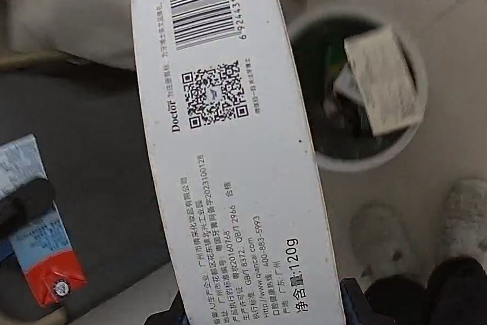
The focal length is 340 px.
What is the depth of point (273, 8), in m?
0.089
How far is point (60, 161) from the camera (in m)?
0.415
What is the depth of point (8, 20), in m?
0.354
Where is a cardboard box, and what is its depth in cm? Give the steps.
Location: (237, 184)
Edge pixels: (167, 239), (324, 207)
Size in the image = √((324 - 167)² + (239 - 207)²) = 160 px
Actual size ≈ 4.5 cm
Depth = focal length · actual size / size in the image = 340 · 4.5 / 160 = 9.6 cm
